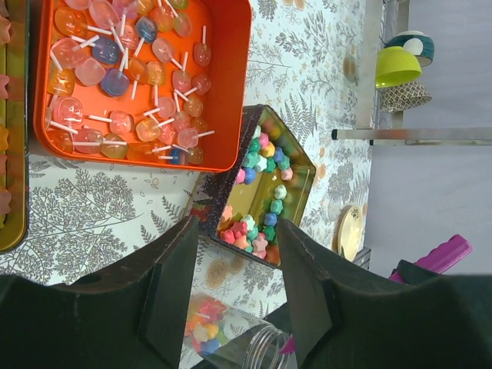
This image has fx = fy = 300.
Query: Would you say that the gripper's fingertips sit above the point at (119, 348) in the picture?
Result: Yes.
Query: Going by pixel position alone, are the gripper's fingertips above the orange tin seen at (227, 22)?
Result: No.
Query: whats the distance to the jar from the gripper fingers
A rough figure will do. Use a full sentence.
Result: The jar is located 216 millimeters from the end effector's fingertips.
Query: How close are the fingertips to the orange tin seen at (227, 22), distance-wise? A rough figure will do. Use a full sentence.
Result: Measured at the fingertips, my distance to the orange tin is 259 millimeters.
